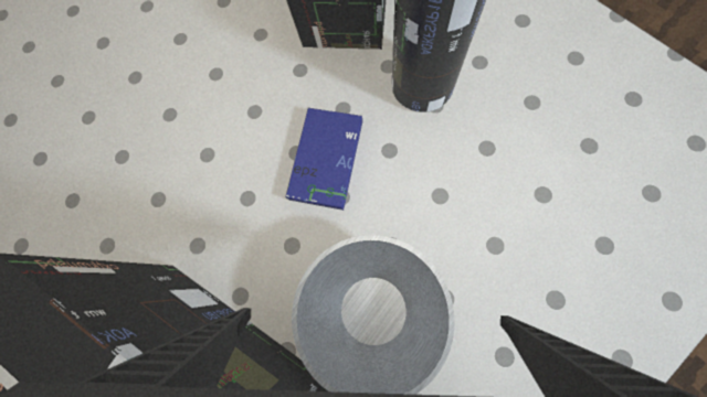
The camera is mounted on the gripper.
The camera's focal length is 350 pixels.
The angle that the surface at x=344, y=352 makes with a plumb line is 35 deg.
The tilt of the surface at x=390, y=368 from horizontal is 57 deg.
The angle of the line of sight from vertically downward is 14 deg.
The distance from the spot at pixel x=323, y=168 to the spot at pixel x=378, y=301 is 112 millimetres.
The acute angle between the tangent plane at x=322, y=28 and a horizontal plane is 90 deg.
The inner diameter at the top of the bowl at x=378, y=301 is 97 millimetres.
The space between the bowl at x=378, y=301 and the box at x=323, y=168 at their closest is 41 millimetres.
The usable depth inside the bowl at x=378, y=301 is 40 millimetres.
